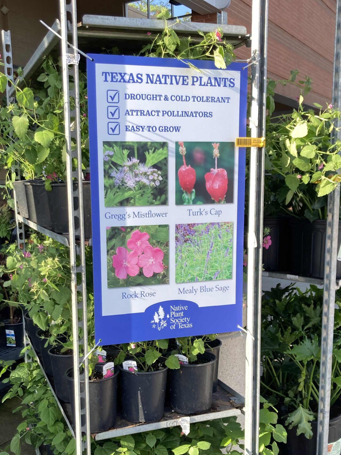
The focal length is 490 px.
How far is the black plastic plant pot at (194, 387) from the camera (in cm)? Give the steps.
Opposite edges: (199, 354), (199, 414)
Real span ≈ 23.1 cm
Span in the image = 414 - 354 = 60 px
Distance from the camera = focal length · real span / span in the image = 490 · 23.1 / 60 = 188.7 cm
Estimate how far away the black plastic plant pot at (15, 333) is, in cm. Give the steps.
Opposite edges: (20, 320), (20, 347)
Real span ≈ 21.8 cm
Span in the image = 347 - 320 = 27 px
Distance from the camera = focal length · real span / span in the image = 490 · 21.8 / 27 = 395.6 cm
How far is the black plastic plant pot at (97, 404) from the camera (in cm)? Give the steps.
Opposite edges: (67, 370), (113, 426)
Real span ≈ 25.9 cm
Span in the image = √((113 - 67)² + (426 - 370)²) = 72 px
Distance from the camera = focal length · real span / span in the image = 490 · 25.9 / 72 = 176.3 cm
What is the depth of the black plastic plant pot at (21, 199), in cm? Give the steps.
Opposite edges: (19, 180), (22, 216)
Real span ≈ 19.7 cm
Span in the image = √((22 - 19)² + (216 - 180)²) = 36 px
Distance from the camera = focal length · real span / span in the image = 490 · 19.7 / 36 = 268.1 cm
